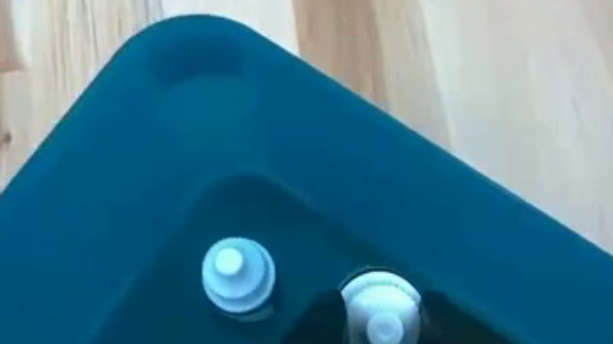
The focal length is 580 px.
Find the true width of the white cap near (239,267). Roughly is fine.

Approximately 0.02 m

